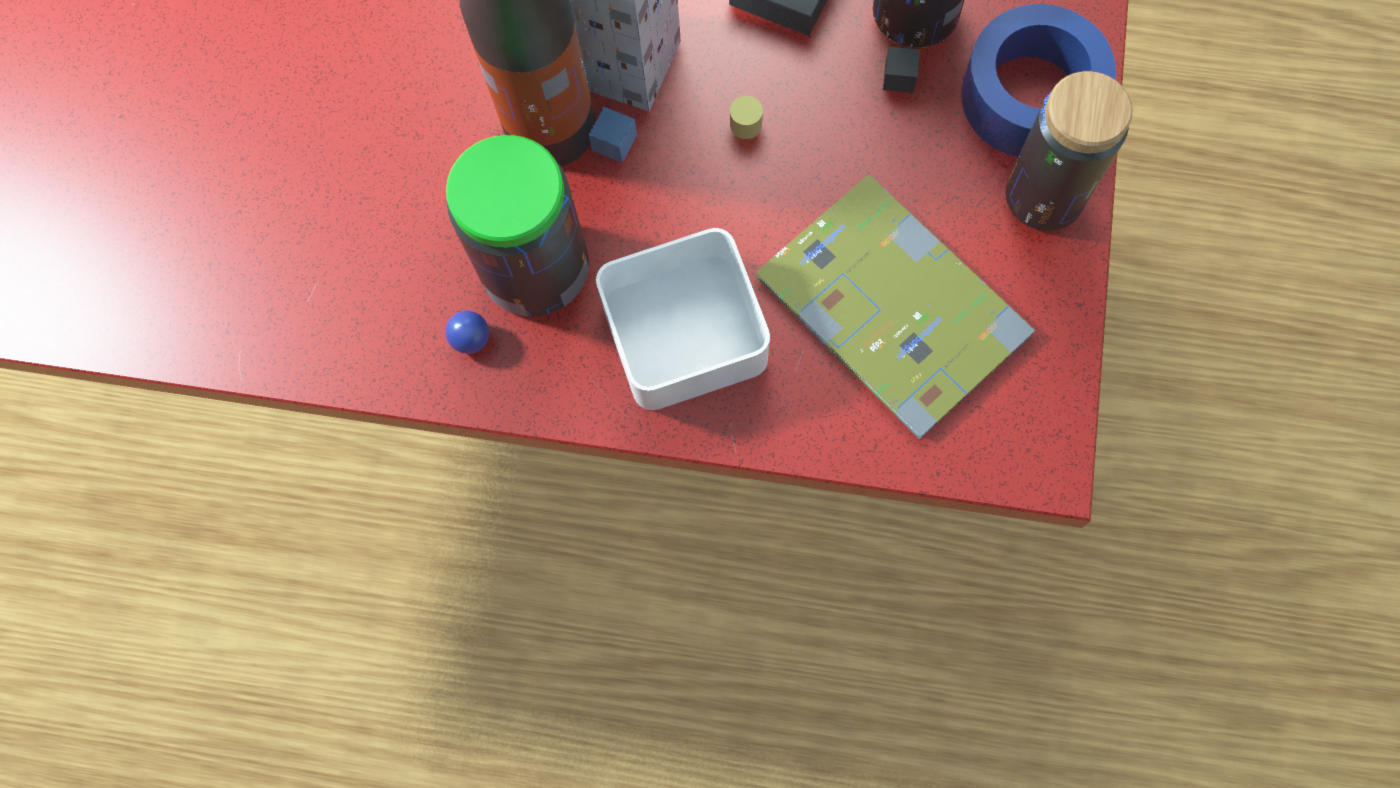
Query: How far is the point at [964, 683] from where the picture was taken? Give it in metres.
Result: 1.679 metres.
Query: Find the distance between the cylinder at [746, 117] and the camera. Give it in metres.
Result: 1.049 metres.
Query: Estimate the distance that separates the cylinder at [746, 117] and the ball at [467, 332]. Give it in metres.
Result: 0.286 metres.
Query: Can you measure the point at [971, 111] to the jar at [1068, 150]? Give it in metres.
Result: 0.154 metres.
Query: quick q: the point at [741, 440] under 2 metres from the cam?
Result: Yep.
